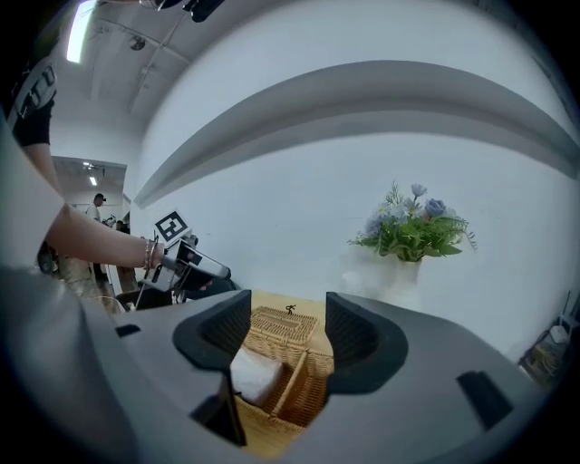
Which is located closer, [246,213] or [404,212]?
[404,212]

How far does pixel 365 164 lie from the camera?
376 millimetres

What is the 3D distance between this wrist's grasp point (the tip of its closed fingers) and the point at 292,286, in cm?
43.2

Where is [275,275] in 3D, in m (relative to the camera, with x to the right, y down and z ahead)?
(-0.062, 0.184, 0.534)

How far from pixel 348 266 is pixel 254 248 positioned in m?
0.378

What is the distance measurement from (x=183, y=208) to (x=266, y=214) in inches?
30.25

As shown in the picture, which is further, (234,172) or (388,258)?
(234,172)

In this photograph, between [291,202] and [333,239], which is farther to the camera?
[291,202]

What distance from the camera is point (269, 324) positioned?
257 millimetres

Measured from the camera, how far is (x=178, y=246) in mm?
216

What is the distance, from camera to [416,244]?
19.1 cm

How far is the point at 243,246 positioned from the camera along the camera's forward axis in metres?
0.597

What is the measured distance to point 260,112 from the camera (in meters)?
0.448

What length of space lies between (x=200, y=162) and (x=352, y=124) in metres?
0.875

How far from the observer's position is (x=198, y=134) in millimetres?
520

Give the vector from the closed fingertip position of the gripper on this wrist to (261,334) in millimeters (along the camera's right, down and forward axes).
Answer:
(-49, 150, 116)

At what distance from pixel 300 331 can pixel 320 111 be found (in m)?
0.681

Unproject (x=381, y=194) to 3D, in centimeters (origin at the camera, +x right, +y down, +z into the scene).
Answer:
(27.4, -10.6, 36.4)

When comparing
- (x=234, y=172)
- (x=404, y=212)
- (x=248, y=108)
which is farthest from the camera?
(x=234, y=172)

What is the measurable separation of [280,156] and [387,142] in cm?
38.3

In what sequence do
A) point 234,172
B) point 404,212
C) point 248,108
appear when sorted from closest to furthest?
point 404,212
point 248,108
point 234,172

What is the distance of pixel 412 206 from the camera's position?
175 mm

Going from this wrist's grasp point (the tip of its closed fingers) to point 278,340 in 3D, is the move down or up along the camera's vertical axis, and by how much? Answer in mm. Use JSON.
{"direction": "down", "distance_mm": 149}

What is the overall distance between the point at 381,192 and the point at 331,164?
18.5 centimetres

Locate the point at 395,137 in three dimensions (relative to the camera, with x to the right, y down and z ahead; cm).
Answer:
(33.6, -29.6, 32.4)

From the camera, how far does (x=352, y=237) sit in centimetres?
40.6

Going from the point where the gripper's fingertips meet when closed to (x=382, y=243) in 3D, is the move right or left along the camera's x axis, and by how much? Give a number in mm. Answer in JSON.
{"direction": "right", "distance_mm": 190}
